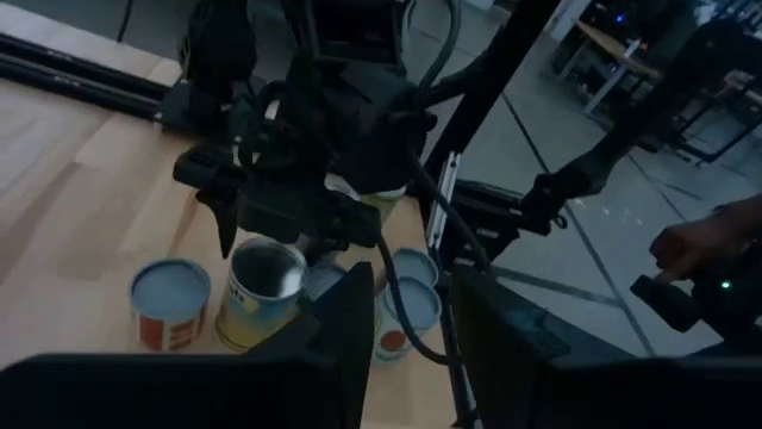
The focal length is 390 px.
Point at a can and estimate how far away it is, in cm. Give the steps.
Pixel: (268, 266)
Edge pixels: (226, 288), (296, 306)
Size in pixels = √((296 - 226)² + (306 - 288)²) = 72 px
Real size ≈ 6.5 cm
Depth = focal length × real size / size in pixels = 390 × 6.5 / 72 = 35.2 cm
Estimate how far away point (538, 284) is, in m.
2.089
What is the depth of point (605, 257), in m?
2.594
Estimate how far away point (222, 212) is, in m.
0.338
